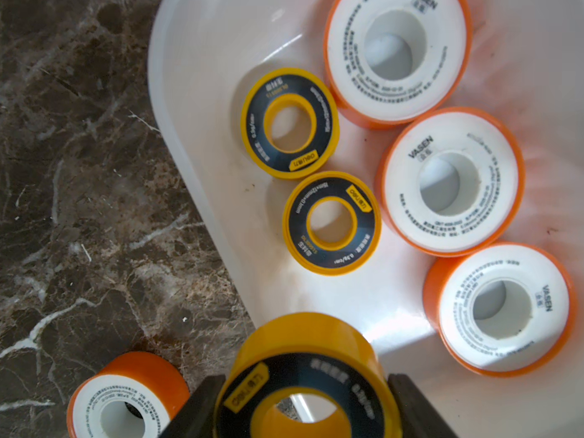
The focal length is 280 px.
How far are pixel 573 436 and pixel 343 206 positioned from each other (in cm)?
14.6

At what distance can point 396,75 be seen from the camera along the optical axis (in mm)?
156

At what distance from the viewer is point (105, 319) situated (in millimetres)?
204

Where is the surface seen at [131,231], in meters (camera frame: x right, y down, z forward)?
(-0.108, 0.008, 0.195)

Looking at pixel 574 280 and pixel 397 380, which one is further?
pixel 574 280

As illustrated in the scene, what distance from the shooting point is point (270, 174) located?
159mm

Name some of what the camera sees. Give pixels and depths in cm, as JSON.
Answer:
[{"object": "white plastic rounded storage box", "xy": [211, 44], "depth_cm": 14.5}]

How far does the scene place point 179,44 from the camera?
4.80 inches

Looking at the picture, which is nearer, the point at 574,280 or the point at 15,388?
the point at 574,280

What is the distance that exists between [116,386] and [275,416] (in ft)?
0.481

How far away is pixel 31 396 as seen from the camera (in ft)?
0.715

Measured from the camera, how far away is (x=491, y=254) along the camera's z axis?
0.470 feet

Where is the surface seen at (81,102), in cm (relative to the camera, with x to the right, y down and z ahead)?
(-13.5, -7.0, 19.0)

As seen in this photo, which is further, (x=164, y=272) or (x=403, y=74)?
(x=164, y=272)

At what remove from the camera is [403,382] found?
83 mm

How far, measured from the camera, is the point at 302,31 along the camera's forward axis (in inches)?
6.40

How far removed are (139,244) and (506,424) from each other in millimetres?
234

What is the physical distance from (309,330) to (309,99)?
115mm
